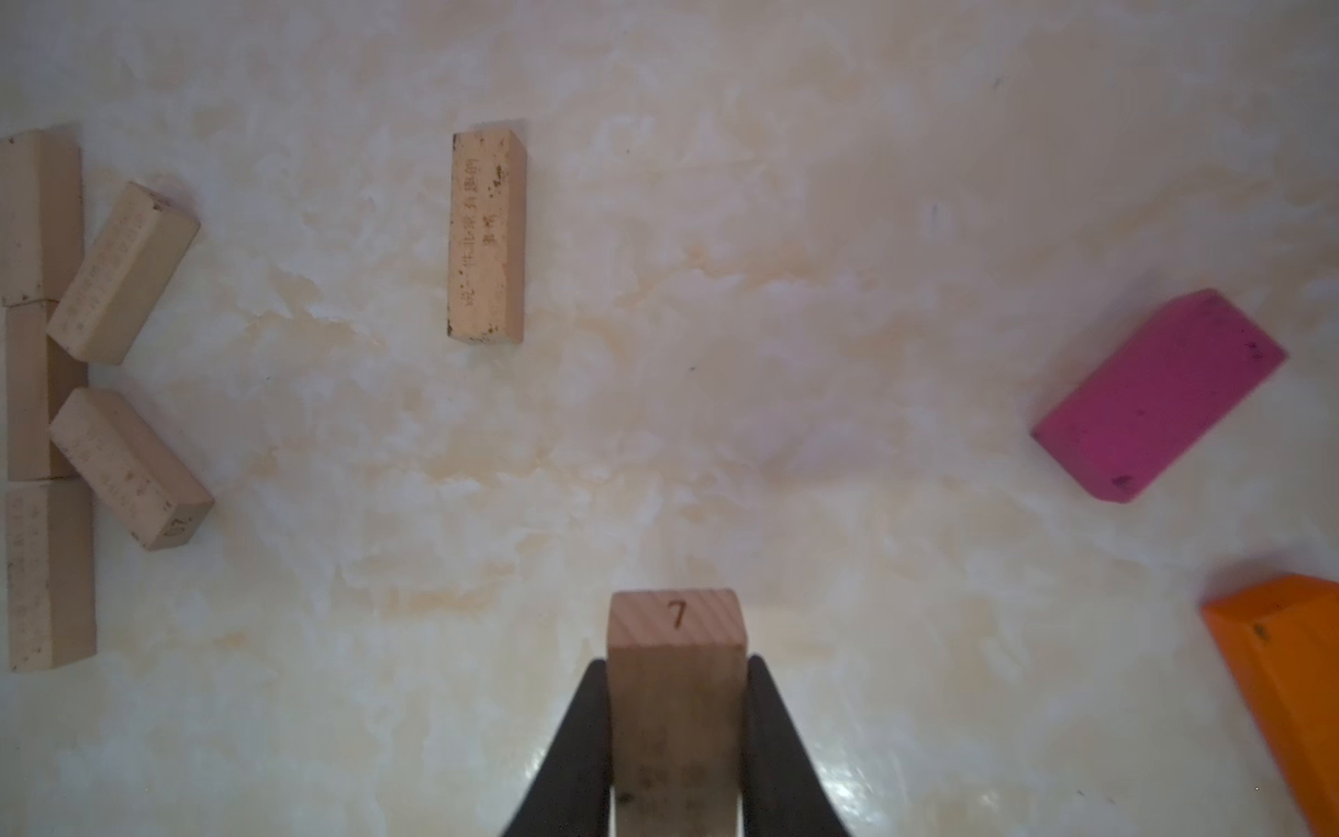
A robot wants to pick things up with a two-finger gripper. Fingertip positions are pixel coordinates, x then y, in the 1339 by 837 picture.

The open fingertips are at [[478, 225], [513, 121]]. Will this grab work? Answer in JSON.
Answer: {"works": false, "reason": "finger_hits_object"}

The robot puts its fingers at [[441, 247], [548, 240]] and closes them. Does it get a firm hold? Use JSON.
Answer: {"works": true}

